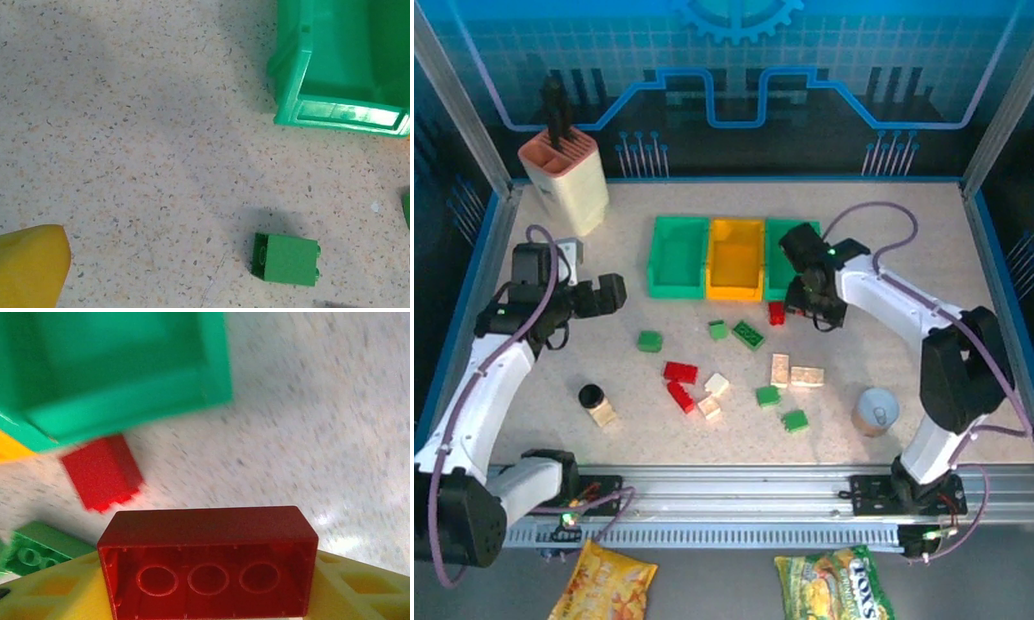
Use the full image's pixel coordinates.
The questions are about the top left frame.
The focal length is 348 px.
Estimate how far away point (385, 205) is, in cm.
30.7
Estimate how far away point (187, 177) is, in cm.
27.4
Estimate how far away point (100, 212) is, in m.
0.252
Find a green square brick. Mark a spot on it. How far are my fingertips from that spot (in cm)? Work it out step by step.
Where the fingertips would meet: pixel (238, 246), depth ≈ 9.3 cm
Green square brick: pixel (284, 259), depth ≈ 24.2 cm
Ahead = object depth - fingertip depth = 24.2 - 9.3 = 14.9 cm
Right of the fingertips ≈ 3.5 cm
Down from the fingertips ≈ 6.5 cm
Total distance = √(ahead² + right² + down²) = √(14.9² + 3.5² + 6.5²) = 16.6 cm
